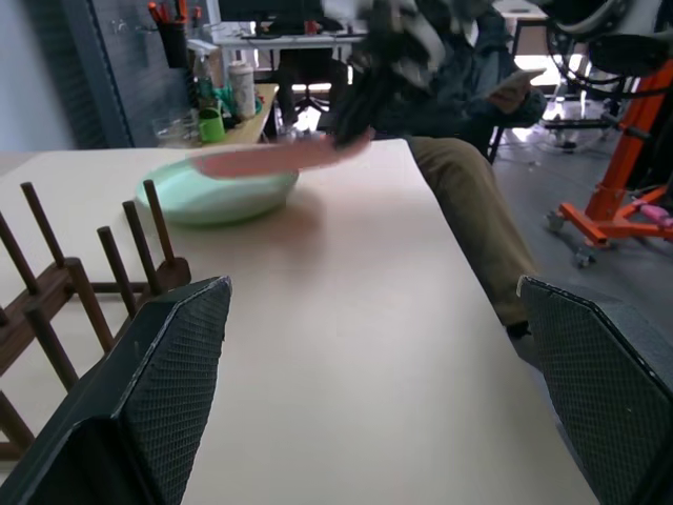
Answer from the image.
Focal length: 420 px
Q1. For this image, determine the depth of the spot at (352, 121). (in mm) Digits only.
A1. 372

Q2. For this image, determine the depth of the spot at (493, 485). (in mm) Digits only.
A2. 215

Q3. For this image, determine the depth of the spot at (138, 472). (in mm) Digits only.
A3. 60

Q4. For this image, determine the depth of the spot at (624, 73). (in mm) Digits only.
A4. 366

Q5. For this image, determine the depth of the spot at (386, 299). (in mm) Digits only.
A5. 348

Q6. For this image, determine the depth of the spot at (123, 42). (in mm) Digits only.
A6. 1043

